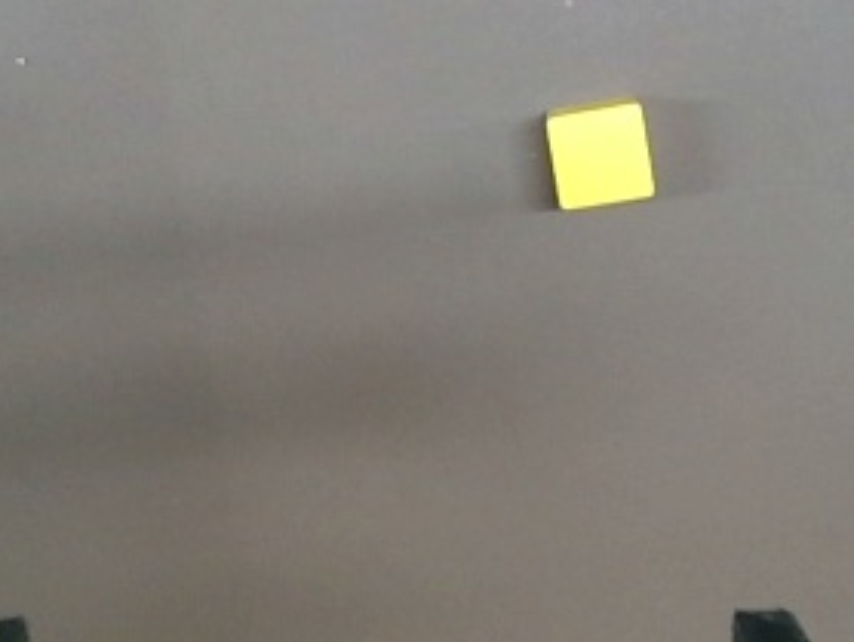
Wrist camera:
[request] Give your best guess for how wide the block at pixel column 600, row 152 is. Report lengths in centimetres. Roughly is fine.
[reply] 5 cm wide.
